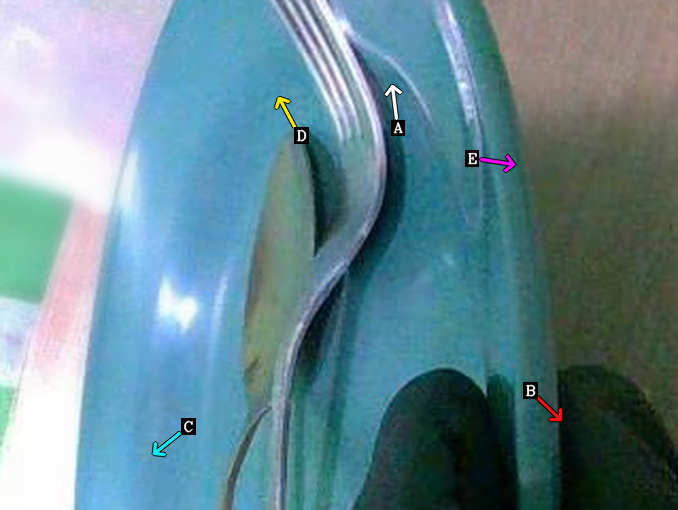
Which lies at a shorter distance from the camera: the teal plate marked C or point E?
point E

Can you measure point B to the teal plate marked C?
18.1 centimeters

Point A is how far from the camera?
14.3 centimeters

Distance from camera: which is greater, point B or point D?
point D

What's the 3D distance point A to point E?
6.9 centimeters

